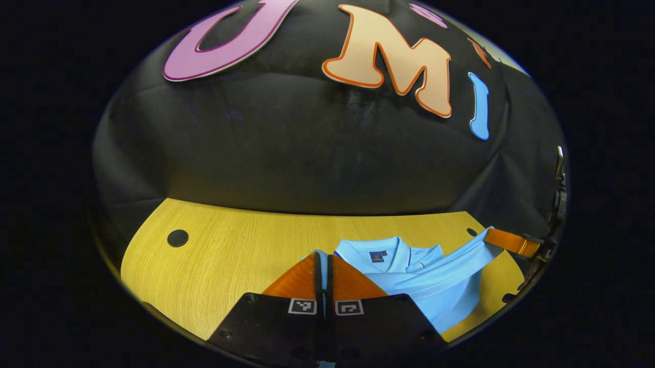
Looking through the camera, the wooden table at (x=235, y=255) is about 8.6 inches away.
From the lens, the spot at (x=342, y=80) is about 8.3 inches away.
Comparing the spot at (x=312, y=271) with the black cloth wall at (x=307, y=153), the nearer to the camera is the spot at (x=312, y=271).
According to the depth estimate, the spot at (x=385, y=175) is 13.1 inches from the camera.
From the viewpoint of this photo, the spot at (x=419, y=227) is 14.9 inches away.
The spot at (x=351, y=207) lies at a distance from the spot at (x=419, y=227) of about 8.1 inches.
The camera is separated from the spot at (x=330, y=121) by 9.8 inches.
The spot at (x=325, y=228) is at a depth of 13.1 inches.
